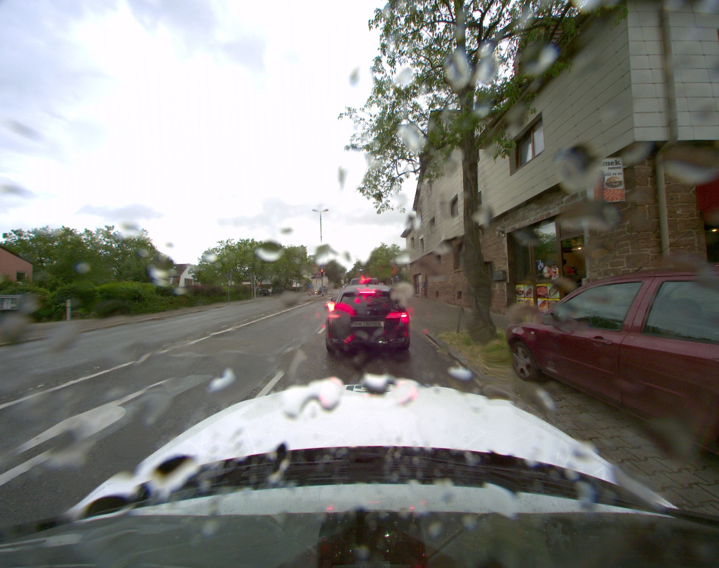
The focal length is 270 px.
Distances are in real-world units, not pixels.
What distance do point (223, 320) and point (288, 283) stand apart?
48.5 metres

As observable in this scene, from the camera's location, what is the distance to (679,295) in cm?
214

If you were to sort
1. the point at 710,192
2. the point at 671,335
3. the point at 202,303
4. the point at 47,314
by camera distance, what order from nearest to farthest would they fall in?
the point at 671,335, the point at 710,192, the point at 47,314, the point at 202,303

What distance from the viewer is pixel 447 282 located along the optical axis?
53.4ft

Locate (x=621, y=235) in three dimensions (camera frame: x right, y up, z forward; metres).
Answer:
(5.32, 0.96, 5.58)

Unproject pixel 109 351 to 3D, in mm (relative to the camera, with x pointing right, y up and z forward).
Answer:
(-6374, -1704, 6734)

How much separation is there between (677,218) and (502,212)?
4.71 m

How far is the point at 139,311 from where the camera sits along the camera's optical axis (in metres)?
17.3

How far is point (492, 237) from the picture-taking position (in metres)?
10.7

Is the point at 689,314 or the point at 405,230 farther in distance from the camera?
the point at 405,230

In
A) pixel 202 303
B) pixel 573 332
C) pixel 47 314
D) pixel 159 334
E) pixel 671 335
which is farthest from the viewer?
pixel 202 303

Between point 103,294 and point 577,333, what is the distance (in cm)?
2273

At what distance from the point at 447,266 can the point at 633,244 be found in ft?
35.3

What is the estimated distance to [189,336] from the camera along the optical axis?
8.24m

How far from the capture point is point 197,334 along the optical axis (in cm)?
851

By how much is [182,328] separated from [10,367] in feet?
15.3

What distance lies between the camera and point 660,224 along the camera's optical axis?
17.0 feet

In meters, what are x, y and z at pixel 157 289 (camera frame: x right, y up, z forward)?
(-15.31, -0.53, 19.95)

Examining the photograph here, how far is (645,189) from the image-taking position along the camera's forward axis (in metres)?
5.28

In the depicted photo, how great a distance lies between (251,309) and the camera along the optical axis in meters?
18.0

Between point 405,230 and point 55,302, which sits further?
point 405,230

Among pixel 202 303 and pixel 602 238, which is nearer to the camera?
pixel 602 238

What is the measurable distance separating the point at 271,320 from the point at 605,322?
11.0m
